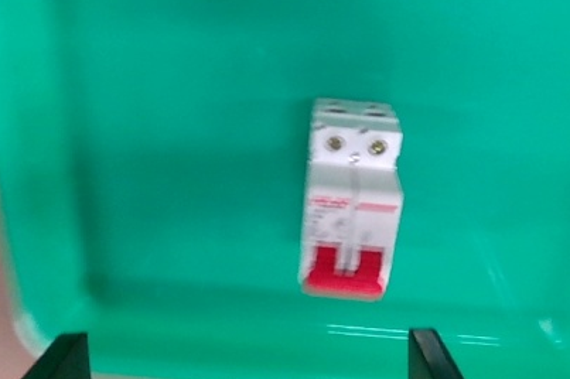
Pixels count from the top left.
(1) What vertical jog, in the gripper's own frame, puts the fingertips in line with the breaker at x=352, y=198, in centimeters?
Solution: 3.1 centimeters up
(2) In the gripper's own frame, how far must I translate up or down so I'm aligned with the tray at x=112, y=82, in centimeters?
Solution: 7.6 centimeters up
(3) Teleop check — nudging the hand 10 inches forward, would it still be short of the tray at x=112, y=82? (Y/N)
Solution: N
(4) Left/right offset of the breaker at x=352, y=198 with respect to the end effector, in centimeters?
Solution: 3.8 centimeters right
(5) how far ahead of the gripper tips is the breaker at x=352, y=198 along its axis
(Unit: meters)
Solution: 0.054 meters
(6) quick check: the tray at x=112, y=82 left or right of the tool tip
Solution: left
